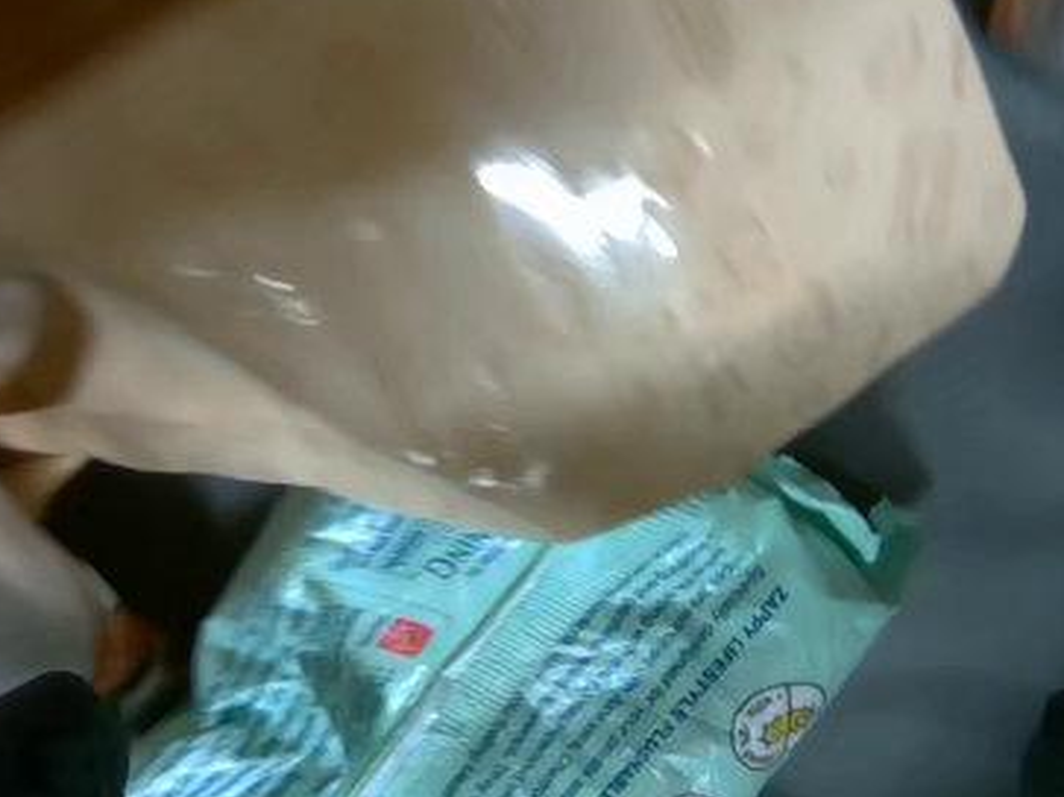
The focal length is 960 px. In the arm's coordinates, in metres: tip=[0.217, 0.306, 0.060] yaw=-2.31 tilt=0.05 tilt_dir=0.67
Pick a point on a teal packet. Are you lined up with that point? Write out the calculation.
Teal packet: at (382, 657)
Spot straight below the gripper: (575, 517)
Gap right in the picture ≈ -0.023 m
Gap up in the picture ≈ -0.009 m
Picture right, in the arm's axes = (cos(yaw), sin(yaw)) = (cos(-2.31), sin(-2.31)) = (-0.674, -0.739)
Picture up, in the arm's axes = (-sin(yaw), cos(yaw)) = (0.739, -0.674)
Move = gap right * picture right + gap up * picture up = -0.023 * (-0.674, -0.739) + (-0.009) * (0.739, -0.674) = (0.009, 0.023) m
Target = tip + move = (0.217, 0.306) + (0.009, 0.023) = (0.226, 0.329) m
Distance to move = sqrt(0.009^2 + 0.023^2) = 0.025 m
Lined up (within 0.02 m)? 0.025 >= 0.02, so no
